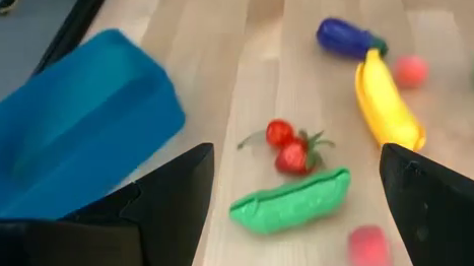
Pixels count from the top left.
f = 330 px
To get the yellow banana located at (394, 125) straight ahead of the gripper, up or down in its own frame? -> Down.
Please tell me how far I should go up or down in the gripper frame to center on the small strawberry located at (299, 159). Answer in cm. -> Down by 7.4 cm.
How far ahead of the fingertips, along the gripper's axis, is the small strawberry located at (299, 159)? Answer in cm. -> Roughly 13.0 cm.
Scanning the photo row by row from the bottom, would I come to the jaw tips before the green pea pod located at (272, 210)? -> No.
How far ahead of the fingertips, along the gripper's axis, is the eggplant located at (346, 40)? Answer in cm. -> Roughly 22.9 cm.
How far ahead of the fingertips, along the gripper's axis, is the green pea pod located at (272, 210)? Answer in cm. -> Roughly 9.8 cm.
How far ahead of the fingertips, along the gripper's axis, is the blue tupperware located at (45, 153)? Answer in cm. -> Roughly 20.8 cm.
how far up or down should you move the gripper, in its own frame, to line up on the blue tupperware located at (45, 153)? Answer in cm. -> Down by 11.3 cm.
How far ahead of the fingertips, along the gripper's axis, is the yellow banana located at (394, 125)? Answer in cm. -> Roughly 13.1 cm.
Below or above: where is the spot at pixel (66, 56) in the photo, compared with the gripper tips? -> Above.
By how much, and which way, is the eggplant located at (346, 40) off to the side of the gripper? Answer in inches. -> Right by 2.5 in.
